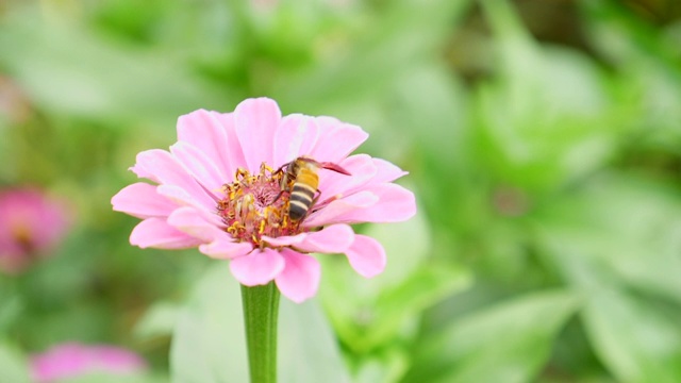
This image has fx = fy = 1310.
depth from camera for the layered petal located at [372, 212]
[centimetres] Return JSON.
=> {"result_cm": 24.8}
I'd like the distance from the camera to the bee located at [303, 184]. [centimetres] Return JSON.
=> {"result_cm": 25.5}
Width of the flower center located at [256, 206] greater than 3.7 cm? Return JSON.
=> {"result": false}
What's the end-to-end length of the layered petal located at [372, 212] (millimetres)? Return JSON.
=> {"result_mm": 21}
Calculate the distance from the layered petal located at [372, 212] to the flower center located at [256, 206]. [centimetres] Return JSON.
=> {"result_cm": 3.2}
